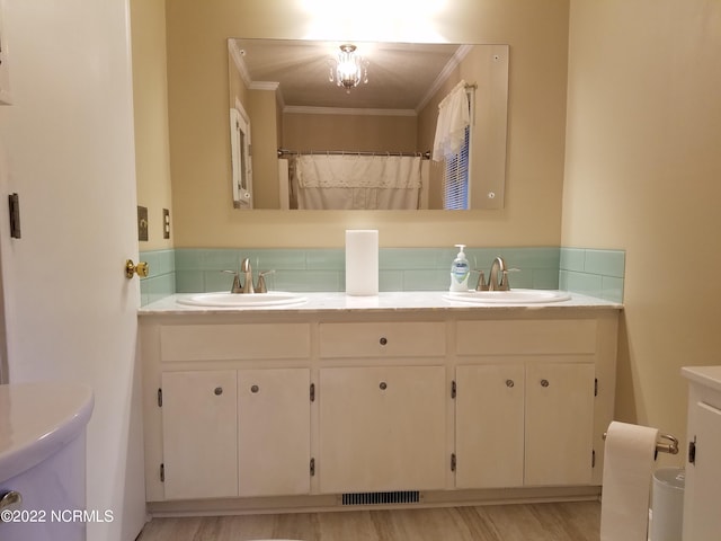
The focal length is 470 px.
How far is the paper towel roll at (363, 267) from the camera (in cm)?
203.3
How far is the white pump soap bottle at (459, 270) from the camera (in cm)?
207.4
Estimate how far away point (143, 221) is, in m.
1.728
